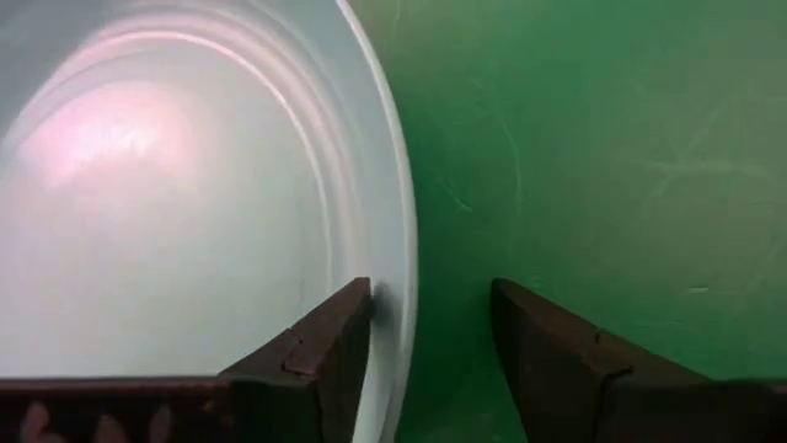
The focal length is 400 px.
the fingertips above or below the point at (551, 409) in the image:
Above.
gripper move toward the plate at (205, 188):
Left 0.076 m, up 0.020 m and forward 0.036 m.
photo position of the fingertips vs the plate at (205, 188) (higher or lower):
Lower.
